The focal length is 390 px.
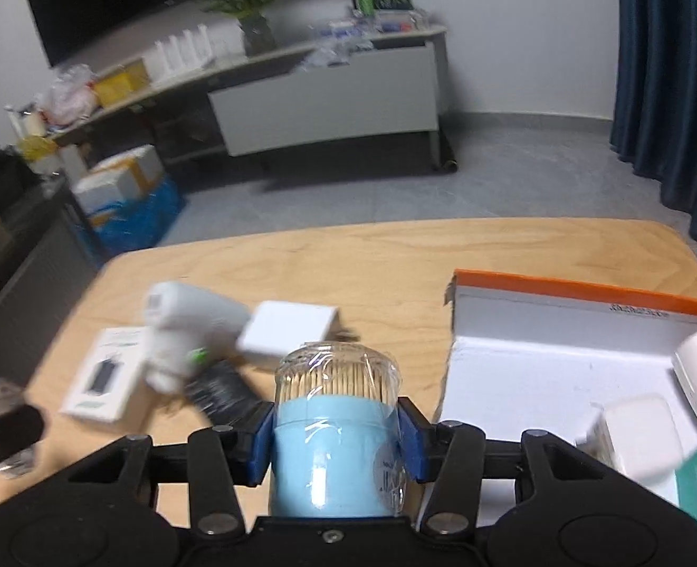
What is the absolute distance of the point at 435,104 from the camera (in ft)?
3.122

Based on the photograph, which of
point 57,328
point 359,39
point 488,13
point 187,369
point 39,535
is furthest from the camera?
point 488,13

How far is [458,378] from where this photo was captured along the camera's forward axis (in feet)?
0.665

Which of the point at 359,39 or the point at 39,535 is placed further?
the point at 359,39

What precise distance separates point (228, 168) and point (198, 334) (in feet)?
4.911

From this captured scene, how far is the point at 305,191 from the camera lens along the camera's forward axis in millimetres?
1253

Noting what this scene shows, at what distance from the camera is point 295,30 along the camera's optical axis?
4.073 feet

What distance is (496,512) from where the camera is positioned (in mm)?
145

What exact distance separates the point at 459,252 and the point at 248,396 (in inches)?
7.14

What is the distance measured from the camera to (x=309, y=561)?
0.150ft

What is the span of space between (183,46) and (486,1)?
118.7cm

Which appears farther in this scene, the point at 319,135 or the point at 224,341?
the point at 319,135

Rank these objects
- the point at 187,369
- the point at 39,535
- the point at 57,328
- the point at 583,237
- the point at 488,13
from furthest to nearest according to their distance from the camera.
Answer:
1. the point at 488,13
2. the point at 57,328
3. the point at 583,237
4. the point at 187,369
5. the point at 39,535

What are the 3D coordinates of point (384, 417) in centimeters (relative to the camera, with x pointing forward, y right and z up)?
(11.2, 1.1, -4.0)

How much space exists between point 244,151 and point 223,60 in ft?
1.534

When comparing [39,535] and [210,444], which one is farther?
[210,444]

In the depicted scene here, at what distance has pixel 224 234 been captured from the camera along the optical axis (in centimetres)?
115.7

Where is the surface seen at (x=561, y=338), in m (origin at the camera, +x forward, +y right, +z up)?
(0.198, 0.121, -0.028)

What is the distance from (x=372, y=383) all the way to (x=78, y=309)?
0.343m

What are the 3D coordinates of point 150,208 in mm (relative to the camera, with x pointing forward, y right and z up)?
(1189, -659, 265)

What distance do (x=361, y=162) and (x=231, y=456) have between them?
133.1 centimetres

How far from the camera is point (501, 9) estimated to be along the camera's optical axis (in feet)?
3.618

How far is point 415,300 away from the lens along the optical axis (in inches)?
9.98
